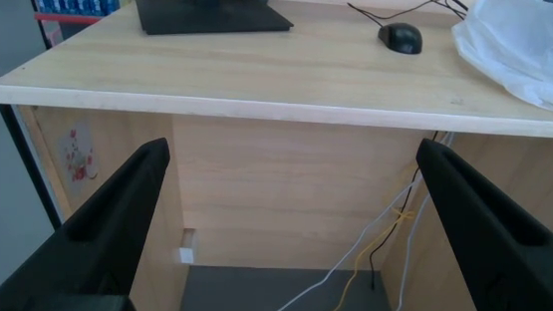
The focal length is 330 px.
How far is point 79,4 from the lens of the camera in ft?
3.899

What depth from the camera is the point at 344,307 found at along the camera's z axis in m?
1.094

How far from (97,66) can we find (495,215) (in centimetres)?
38.3

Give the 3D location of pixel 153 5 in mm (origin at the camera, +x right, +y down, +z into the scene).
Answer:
(-191, -232, 495)

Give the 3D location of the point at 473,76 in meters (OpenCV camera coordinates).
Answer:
(0.248, -0.100, 0.413)

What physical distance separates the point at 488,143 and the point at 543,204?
0.172m

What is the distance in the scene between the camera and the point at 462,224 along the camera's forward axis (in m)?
0.101

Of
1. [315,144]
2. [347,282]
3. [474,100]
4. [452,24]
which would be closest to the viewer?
[474,100]

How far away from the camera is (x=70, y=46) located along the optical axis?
0.389 m

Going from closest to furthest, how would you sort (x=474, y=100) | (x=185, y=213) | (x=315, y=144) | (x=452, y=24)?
(x=474, y=100) < (x=452, y=24) < (x=315, y=144) < (x=185, y=213)

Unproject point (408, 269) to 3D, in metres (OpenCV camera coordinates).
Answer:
(0.411, 0.361, 1.017)

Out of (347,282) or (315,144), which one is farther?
(347,282)

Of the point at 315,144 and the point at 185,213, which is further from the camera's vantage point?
the point at 185,213

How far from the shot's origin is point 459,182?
0.345 ft

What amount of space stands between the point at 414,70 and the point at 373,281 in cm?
95.1

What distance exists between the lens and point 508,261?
0.264 feet

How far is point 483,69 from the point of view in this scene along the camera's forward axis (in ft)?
1.279

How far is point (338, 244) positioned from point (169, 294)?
0.570 m

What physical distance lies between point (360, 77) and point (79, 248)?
0.355 meters

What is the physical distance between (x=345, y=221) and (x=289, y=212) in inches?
7.42

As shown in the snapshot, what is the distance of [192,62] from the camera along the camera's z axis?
0.376 meters

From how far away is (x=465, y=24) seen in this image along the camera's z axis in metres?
0.435

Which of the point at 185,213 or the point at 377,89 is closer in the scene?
the point at 377,89
